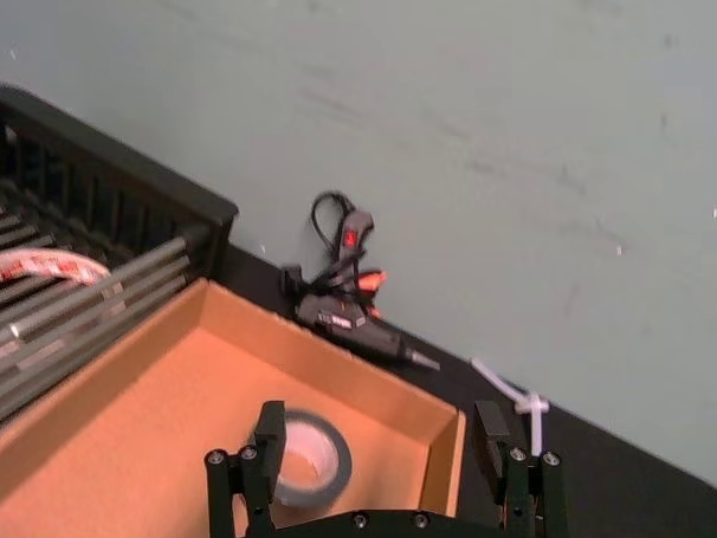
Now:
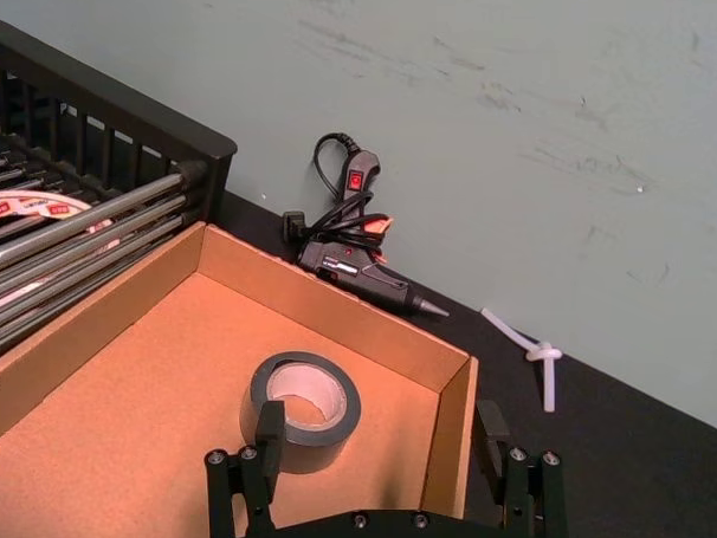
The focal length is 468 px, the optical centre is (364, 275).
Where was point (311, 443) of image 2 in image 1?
[304, 505]
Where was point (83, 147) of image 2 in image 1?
[93, 203]
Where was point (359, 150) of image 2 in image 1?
[354, 209]
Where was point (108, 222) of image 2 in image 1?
[118, 286]
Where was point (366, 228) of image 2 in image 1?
[360, 283]
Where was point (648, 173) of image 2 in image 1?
[627, 236]
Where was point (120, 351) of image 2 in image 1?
[122, 409]
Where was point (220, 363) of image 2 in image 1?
[218, 419]
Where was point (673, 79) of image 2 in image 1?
[646, 153]
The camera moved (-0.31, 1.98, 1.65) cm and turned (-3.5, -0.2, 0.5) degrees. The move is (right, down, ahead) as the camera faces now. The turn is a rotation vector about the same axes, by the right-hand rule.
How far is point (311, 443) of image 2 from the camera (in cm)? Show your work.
In image 1: (304, 505)
Lens distortion: small
Without the rotation = (304, 505) rotated by (3.5, 0.2, -0.5) degrees = (309, 471)
Parallax in y = 471 - 443 = 28 px
Pixels from centre = 471 - 275 = 196 px
Depth = (focal length · move down - pixels from centre · move ahead) / parallax = (468 · 1.98 - 196 · 1.65) / 28 = (926.64 - 323.4) / 28 = 603.24 / 28 = 21.5 cm
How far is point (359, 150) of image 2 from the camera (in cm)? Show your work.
In image 1: (354, 209)
Lens distortion: small
Without the rotation = (354, 209) rotated by (3.5, 0.2, -0.5) degrees = (355, 180)
Parallax in y = 180 - 150 = 30 px
Pixels from centre = 180 - 275 = -95 px
Depth = (focal length · move down - pixels from centre · move ahead) / parallax = (468 · 1.98 - (-95) · 1.65) / 30 = (926.64 - (-156.75)) / 30 = 1083.39 / 30 = 36.1 cm
